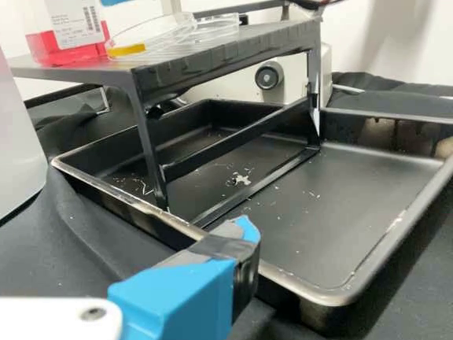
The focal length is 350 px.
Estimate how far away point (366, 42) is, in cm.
59.8
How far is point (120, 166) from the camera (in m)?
0.464
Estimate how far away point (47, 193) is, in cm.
38.7
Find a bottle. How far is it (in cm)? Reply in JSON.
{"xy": [65, 30], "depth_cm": 33.6}
